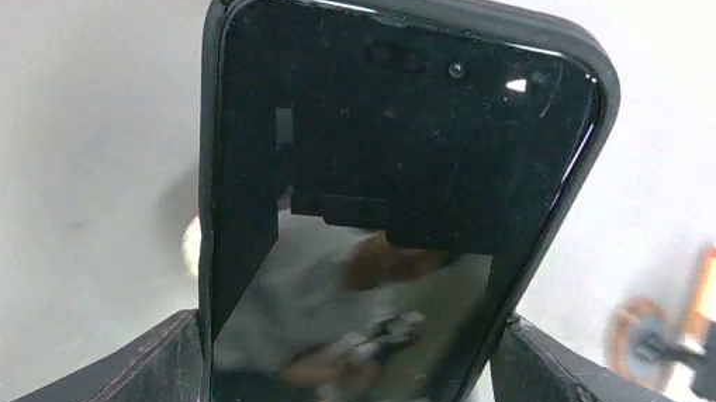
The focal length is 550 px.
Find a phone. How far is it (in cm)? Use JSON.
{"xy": [403, 134], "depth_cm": 10.1}
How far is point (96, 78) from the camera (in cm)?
33.2
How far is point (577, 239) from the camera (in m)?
0.519
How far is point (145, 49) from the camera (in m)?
0.343
